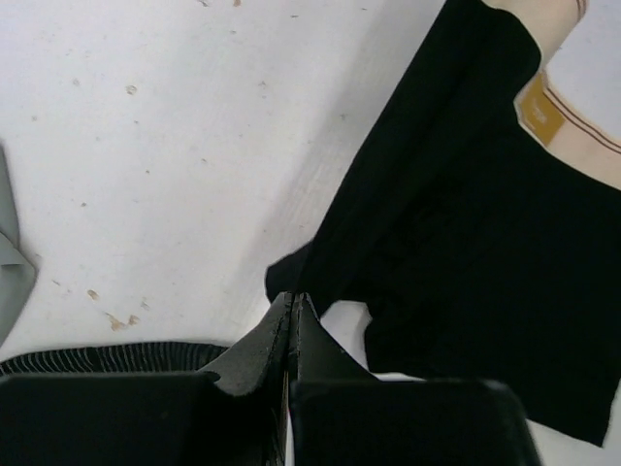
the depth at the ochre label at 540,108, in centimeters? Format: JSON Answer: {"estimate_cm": 27.3}
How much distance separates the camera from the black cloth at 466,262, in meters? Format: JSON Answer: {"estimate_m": 0.273}
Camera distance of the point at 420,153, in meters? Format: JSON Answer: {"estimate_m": 0.185}
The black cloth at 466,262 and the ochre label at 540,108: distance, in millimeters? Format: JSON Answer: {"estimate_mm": 125}
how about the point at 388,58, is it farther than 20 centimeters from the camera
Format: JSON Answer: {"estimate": true}
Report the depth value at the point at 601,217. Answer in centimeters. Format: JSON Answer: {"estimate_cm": 27.0}
